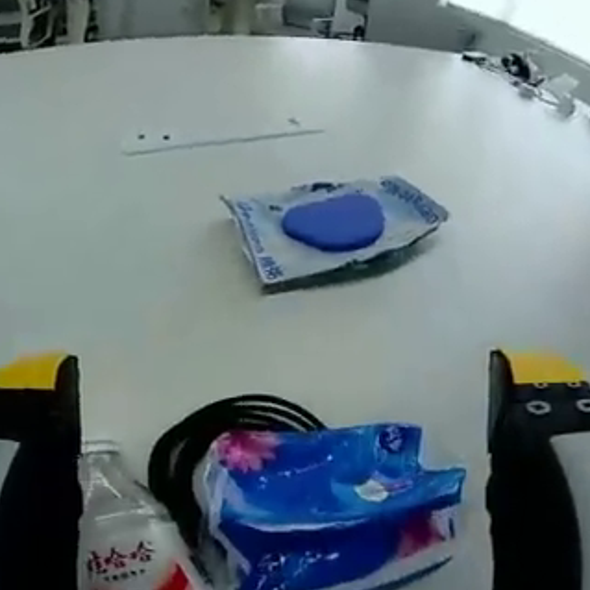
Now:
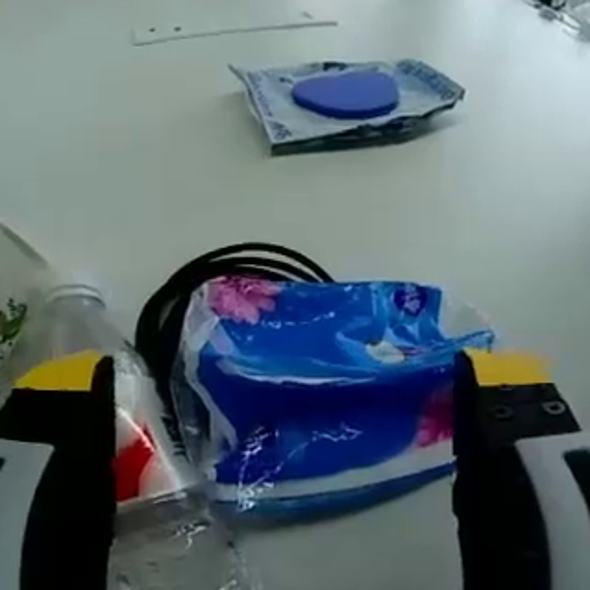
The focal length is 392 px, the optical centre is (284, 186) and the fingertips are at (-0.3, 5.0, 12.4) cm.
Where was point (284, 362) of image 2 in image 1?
[290, 513]
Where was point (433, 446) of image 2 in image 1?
[414, 555]
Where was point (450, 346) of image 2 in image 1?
[428, 478]
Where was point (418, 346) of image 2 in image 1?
[400, 481]
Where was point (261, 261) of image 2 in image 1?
[257, 410]
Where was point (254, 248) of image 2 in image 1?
[250, 399]
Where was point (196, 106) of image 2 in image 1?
[186, 233]
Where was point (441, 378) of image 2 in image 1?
[418, 509]
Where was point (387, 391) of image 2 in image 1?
[374, 526]
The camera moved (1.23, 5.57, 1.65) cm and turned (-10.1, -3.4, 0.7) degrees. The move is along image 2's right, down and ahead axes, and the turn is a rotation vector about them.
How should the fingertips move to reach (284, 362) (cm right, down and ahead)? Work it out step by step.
Same point in image 1: (290, 513)
Lens distortion: too large to triangulate
Depth: about 13.8 cm
Right of the camera: about 0.0 cm
Down from the camera: about 6.7 cm
From the fingertips = (right, down, depth) - fingertips = (0.0, 6.7, 13.8) - (-0.3, 5.0, 12.4) = (0.3, 1.7, 1.4) cm
Between the fingers? maybe
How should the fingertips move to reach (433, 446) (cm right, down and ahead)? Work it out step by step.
Same point in image 1: (414, 555)
Lens distortion: too large to triangulate
Depth: about 14.4 cm
Right of the camera: about 7.0 cm
Down from the camera: about 12.2 cm
From the fingertips = (right, down, depth) - fingertips = (7.0, 12.2, 14.4) - (-0.3, 5.0, 12.4) = (7.3, 7.2, 2.0) cm
Between the fingers? no
